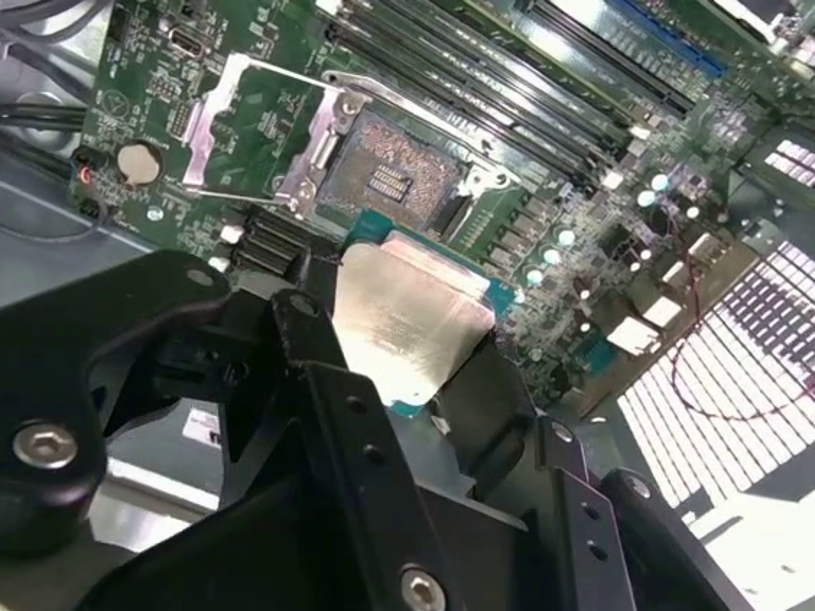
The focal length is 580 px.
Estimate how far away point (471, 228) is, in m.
0.299
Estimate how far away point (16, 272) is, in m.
0.248
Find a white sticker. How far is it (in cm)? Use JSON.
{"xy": [201, 426], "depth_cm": 23.6}
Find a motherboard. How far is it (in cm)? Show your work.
Pixel: (545, 145)
Edge pixels: (78, 202), (726, 202)
Apparent span = 726 - 78 = 648 px
Real span ≈ 32.8 cm
Distance = focal length * real span / apparent span = 580 * 32.8 / 648 = 29.4 cm
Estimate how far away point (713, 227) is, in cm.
28.9
